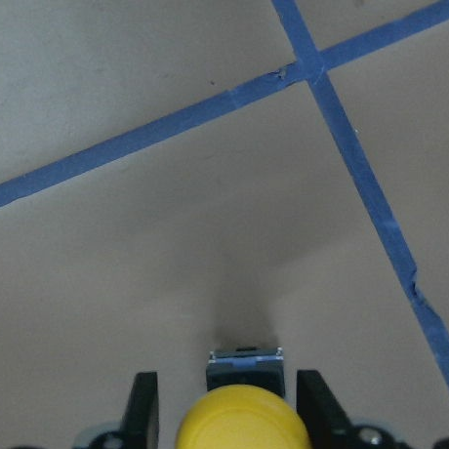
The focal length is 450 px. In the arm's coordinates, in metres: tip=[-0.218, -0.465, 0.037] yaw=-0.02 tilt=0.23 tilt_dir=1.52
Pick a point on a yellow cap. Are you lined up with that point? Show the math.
Yellow cap: at (244, 431)
Going straight down, the gripper lands at: (226, 398)
Error right in the image ~ 0.003 m
Error up in the image ~ -0.002 m
Image right, in the arm's axes = (cos(yaw), sin(yaw)) = (cos(-0.02), sin(-0.02)) = (1.000, -0.020)
Image up, in the arm's axes = (-sin(yaw), cos(yaw)) = (0.020, 1.000)
Move = error right * image right + error up * image up = 0.003 * (1.000, -0.020) + (-0.002) * (0.020, 1.000) = (0.003, -0.002) m
Target = tip + move = (-0.218, -0.465) + (0.003, -0.002) = (-0.215, -0.467) m
Length of the move = sqrt(0.003**2 + (-0.002)**2) = 0.004 m
Lined up (within 0.02 m)? 0.004 < 0.02, so yes
